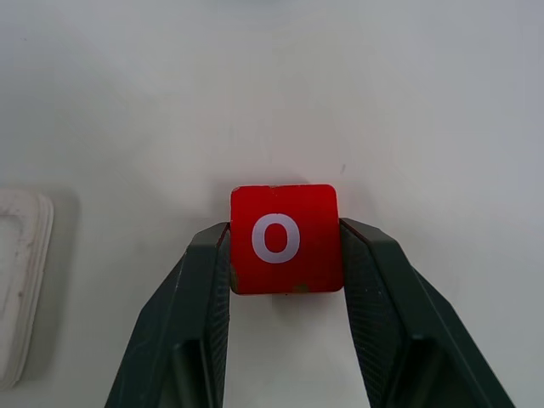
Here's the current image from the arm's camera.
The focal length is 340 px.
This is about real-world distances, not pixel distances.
point <392, 307> ↔ point <339, 262> distance: 3.3 cm
point <222, 115> range from camera: 12.2 cm
camera proximity point <359, 206> vs point <392, 307>: Point <392, 307>
point <339, 262> minus point <197, 293> depth: 3.0 cm
point <18, 197> z distance from camera: 10.5 cm
